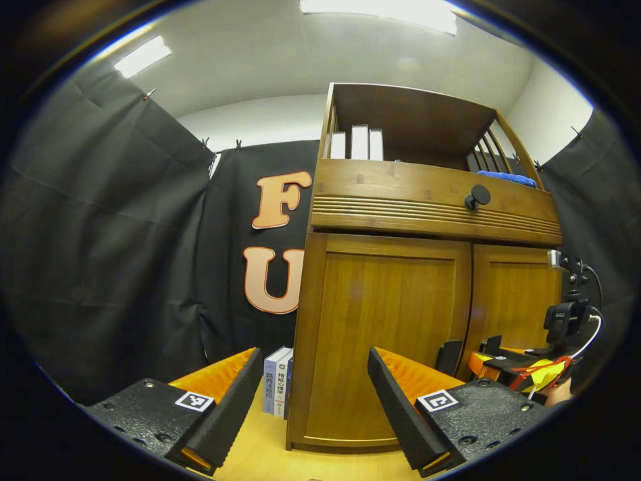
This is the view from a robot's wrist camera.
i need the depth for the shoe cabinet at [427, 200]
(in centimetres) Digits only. 32.5
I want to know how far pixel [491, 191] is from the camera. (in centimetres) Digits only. 31.4
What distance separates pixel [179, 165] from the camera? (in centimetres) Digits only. 85.5
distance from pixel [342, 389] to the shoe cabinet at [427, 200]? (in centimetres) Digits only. 39.0
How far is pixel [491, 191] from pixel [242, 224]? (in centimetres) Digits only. 101.2
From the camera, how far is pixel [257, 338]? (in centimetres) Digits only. 90.7
